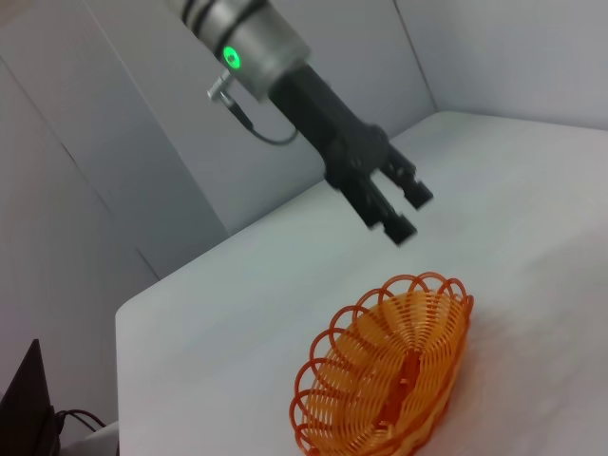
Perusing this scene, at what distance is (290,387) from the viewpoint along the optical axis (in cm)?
50.6

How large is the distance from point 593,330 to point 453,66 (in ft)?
1.871

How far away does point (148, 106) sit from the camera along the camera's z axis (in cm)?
86.3

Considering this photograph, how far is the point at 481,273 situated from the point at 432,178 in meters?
0.250

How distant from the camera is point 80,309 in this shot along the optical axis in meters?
1.245

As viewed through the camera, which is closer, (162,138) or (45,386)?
(45,386)

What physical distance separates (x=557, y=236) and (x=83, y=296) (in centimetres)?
102.2

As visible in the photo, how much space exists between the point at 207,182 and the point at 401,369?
0.545 metres

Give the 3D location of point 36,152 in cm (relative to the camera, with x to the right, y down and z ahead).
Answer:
(-52.9, -14.9, 112.3)

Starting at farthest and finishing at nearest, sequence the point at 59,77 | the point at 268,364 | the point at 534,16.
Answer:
the point at 59,77 → the point at 534,16 → the point at 268,364

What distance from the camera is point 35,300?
47.70 inches

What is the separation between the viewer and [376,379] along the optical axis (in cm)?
46.1

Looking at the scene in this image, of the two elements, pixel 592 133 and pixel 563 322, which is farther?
pixel 592 133

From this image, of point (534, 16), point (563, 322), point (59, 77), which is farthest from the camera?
point (59, 77)

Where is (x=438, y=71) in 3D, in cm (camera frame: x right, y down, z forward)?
(20.4, -25.2, 92.3)

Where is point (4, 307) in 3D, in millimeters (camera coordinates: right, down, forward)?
(-630, 161, 1196)

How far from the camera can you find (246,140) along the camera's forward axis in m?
0.915

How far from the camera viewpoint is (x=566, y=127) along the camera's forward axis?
689 mm

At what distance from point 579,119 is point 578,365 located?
40.2 centimetres

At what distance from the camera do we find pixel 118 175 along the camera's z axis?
46.34 inches

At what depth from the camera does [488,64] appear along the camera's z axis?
79.2 centimetres

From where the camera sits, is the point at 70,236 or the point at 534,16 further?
the point at 70,236

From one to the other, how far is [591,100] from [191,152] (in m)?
0.557
